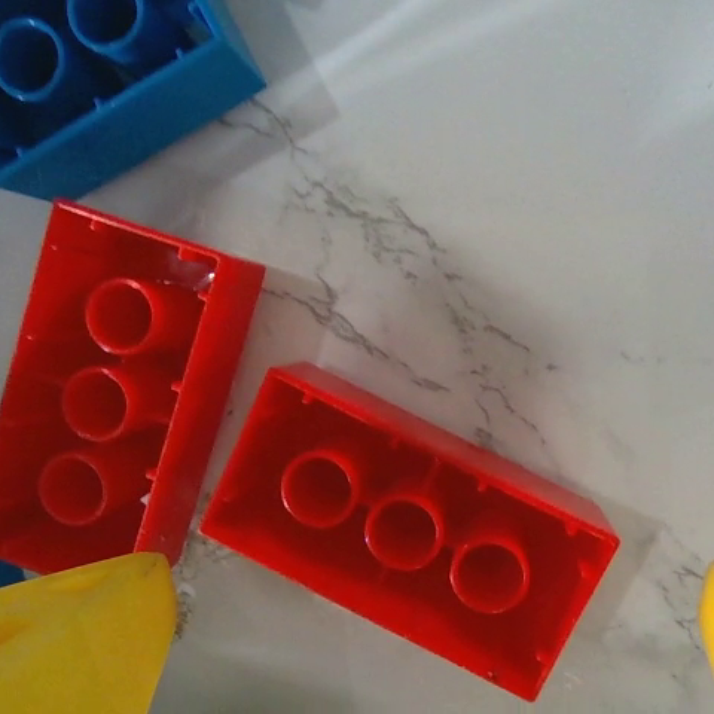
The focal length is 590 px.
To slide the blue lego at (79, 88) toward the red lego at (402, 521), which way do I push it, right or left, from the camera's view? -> right
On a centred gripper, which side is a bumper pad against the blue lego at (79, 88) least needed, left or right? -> right
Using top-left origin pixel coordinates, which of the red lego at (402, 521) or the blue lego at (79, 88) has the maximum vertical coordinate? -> the red lego
